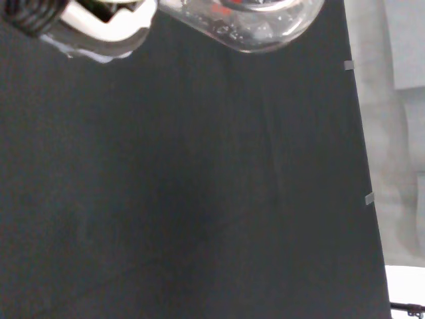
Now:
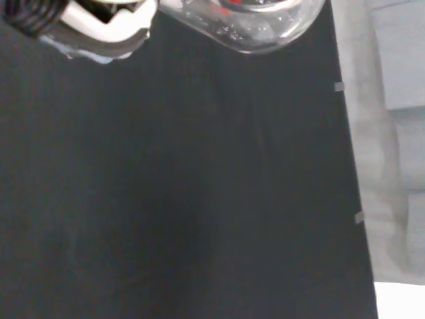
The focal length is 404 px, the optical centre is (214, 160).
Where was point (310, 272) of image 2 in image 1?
[321, 254]
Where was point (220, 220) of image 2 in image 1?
[230, 200]
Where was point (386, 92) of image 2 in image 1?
[395, 73]
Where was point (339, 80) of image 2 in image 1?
[349, 59]
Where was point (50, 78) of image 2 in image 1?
[56, 52]
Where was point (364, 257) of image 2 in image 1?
[374, 239]
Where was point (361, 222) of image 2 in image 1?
[371, 203]
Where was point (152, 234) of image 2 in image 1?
[163, 213]
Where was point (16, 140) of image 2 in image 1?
[24, 116]
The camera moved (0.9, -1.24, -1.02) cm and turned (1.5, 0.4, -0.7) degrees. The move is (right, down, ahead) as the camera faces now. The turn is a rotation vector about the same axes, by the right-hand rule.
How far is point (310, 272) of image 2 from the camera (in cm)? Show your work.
In image 1: (321, 254)
Lens distortion: small
Corrected for the turn = (321, 254) rotated by (-1.5, -0.4, 0.7) degrees = (317, 266)
Disparity in x = 317 - 310 = 7 px, too small to triangulate
Estimated depth ≈ 65.6 cm
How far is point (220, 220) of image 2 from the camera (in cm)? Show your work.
In image 1: (230, 200)
Lens distortion: small
Corrected for the turn = (230, 200) rotated by (-1.5, -0.4, 0.7) degrees = (227, 211)
Disparity in y = 211 - 220 = -9 px, too small to triangulate
Estimated depth ≈ 50.8 cm
